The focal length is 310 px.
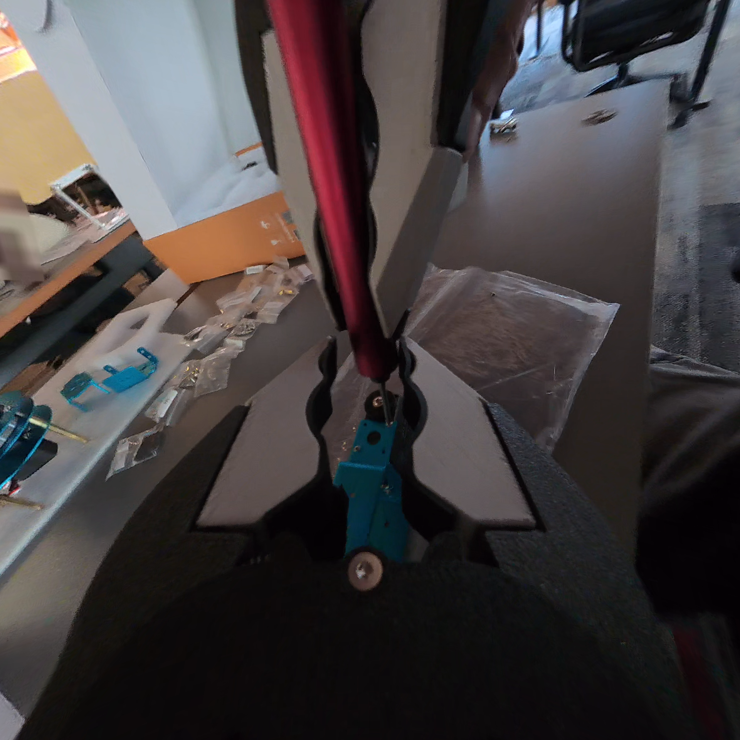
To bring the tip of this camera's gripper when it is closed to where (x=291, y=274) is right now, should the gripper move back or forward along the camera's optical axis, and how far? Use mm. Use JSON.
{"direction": "forward", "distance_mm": 257}

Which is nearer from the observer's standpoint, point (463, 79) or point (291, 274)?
point (463, 79)

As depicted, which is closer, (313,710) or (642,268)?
(313,710)

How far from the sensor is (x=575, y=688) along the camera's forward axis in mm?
40

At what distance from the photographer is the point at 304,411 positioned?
90 mm

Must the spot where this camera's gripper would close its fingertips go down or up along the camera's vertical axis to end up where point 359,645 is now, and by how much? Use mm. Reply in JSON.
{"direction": "down", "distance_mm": 53}

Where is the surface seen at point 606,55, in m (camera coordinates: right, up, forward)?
(1.134, 1.512, 1.492)

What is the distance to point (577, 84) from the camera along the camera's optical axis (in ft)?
7.250

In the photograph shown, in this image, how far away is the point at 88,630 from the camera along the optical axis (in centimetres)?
4.8

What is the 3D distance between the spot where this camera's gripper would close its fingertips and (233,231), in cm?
37.9

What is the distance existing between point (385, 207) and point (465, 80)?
3.4 cm

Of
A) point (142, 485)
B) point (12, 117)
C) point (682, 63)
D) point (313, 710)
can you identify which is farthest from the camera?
point (682, 63)

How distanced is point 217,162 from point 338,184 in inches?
26.99

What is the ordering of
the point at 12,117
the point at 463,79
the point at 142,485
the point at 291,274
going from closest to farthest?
1. the point at 463,79
2. the point at 142,485
3. the point at 291,274
4. the point at 12,117

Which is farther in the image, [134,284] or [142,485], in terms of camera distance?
[134,284]

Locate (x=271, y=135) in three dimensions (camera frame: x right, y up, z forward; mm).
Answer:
(-36, 86, 114)

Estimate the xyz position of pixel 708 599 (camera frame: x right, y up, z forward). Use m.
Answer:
(0.215, -0.145, 0.197)

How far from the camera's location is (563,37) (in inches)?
60.30

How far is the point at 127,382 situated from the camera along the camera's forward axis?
37.9 centimetres

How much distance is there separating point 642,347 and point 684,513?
0.162 m

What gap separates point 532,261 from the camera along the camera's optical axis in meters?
0.276

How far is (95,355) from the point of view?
1.446ft

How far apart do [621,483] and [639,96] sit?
488mm

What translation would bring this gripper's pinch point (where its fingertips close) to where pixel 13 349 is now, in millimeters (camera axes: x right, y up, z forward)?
(-1074, 47, 782)

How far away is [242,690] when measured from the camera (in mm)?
40

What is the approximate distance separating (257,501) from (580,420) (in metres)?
0.189

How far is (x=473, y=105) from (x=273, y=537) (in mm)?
139
